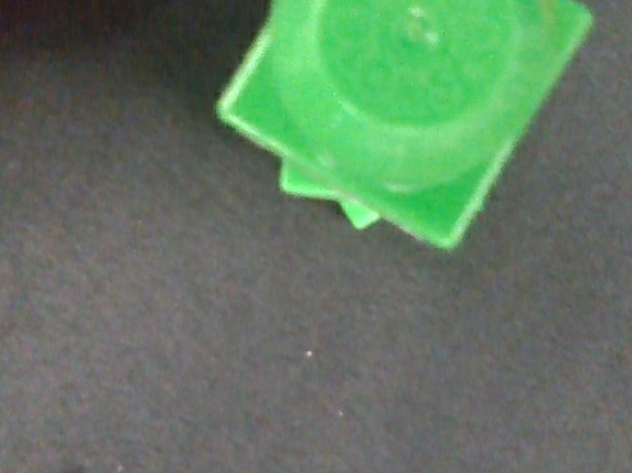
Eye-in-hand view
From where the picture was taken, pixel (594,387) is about 21.2 cm away.
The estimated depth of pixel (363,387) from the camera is 21.4 cm.
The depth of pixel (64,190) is 21.6 cm.
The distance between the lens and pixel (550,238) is 21.1 cm.
